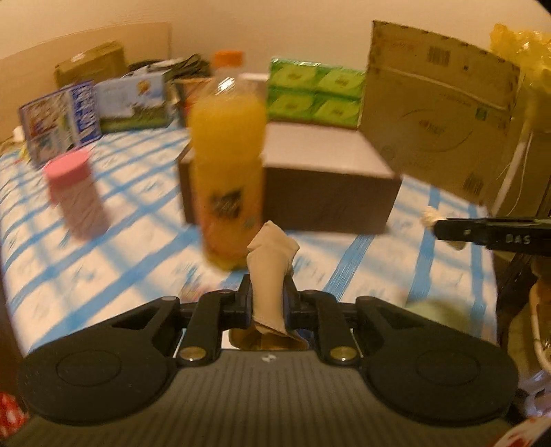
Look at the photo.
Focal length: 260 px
Q: As seen in the photo, which lies farther from the camera: the surface at (68, 162) or the surface at (315, 20)?
A: The surface at (315, 20).
Q: From where the camera is, is the surface at (160, 328) the more distant one compared to the surface at (196, 24)?
A: No.
Q: What depth does the camera see the surface at (153, 18) at, in centimeters?
A: 128.2 cm.
Q: The surface at (173, 41) from the surface at (301, 110), distance, in centimeters?
A: 150.4 cm.
Q: Is it the surface at (173, 41) or the surface at (301, 110) that's farther from the camera?
A: The surface at (173, 41).
